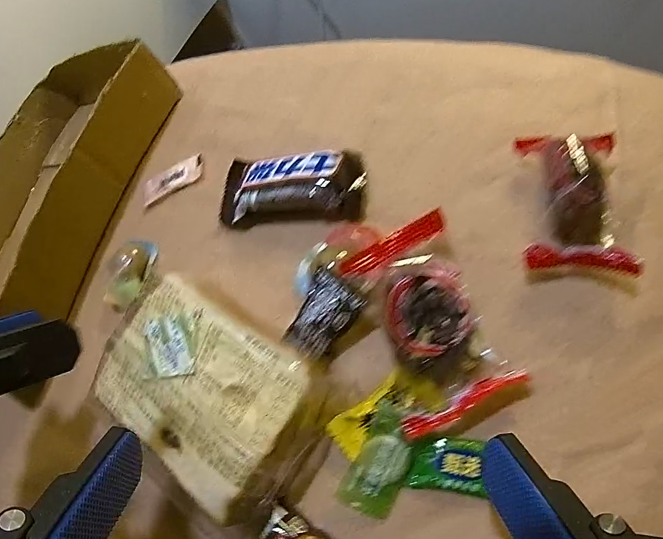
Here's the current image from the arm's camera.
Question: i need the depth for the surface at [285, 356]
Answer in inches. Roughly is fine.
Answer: 6 inches

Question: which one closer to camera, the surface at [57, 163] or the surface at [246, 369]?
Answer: the surface at [246, 369]

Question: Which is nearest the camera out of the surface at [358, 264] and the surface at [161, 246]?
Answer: the surface at [358, 264]

